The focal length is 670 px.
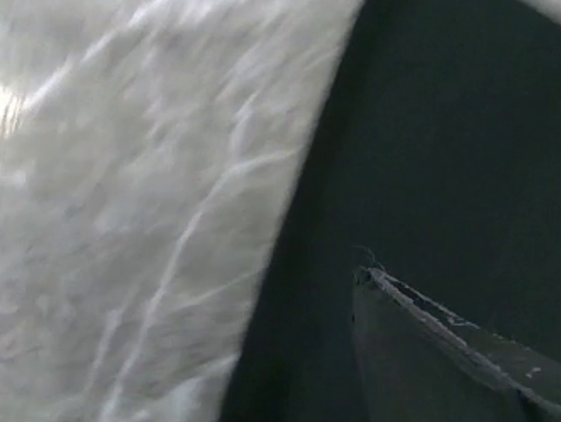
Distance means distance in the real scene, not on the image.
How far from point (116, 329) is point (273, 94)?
0.11m

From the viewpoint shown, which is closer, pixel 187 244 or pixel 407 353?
pixel 407 353

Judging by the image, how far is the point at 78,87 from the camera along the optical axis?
24.2 centimetres

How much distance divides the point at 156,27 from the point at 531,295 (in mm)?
197

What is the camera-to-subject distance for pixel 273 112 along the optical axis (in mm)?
274

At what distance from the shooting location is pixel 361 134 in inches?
10.68

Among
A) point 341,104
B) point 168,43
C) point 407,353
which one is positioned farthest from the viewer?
point 341,104

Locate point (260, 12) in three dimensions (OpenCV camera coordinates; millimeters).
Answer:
(-9, -80, 269)

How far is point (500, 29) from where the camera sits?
29.7 centimetres

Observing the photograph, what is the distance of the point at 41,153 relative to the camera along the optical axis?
0.782ft

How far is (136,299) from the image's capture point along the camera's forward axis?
257 mm

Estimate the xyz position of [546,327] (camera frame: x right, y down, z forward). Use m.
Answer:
(0.115, 0.051, 0.310)

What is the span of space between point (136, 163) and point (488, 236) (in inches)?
6.00

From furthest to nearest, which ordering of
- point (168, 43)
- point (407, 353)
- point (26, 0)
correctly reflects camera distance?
point (168, 43)
point (26, 0)
point (407, 353)

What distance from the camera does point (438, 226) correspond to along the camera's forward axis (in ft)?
0.94

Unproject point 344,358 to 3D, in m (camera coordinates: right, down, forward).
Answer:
(0.025, 0.059, 0.275)

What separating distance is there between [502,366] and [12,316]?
195mm

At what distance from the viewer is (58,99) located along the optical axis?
23.9cm

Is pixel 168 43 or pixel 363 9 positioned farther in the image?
pixel 363 9

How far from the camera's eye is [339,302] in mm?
273

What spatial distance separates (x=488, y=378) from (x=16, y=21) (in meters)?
0.21

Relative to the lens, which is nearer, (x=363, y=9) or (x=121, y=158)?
(x=121, y=158)
